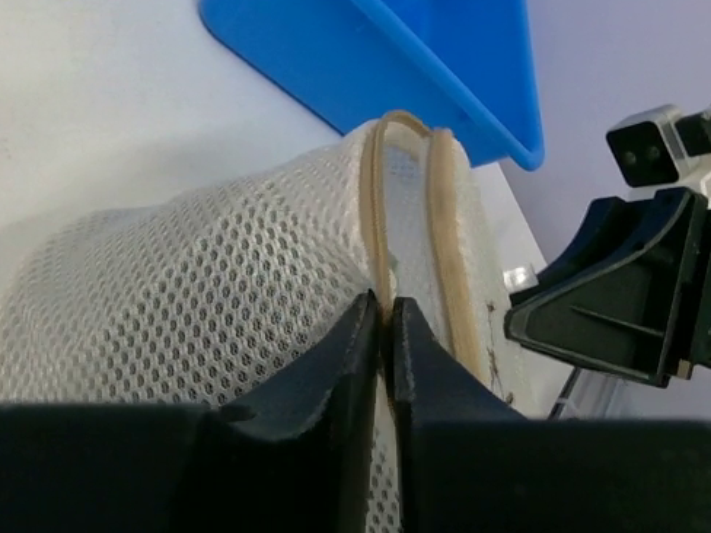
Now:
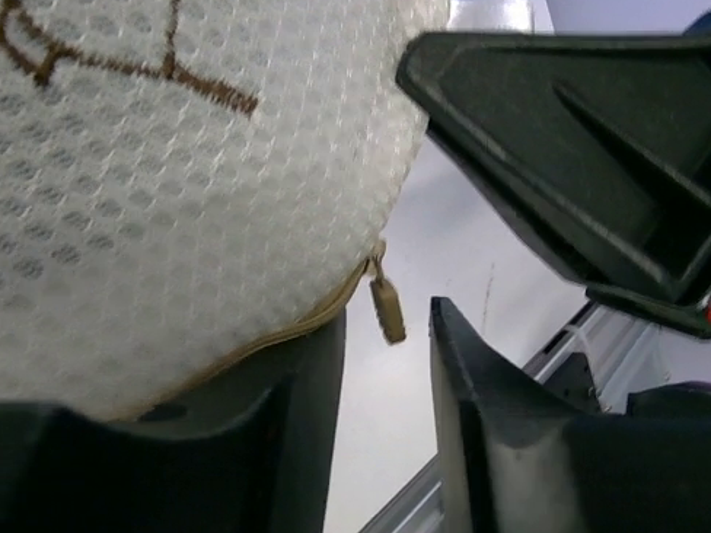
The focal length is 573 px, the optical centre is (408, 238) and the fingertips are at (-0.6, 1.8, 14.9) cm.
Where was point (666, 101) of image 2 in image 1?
[619, 288]
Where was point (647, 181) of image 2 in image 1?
[623, 329]
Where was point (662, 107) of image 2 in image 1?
[618, 291]
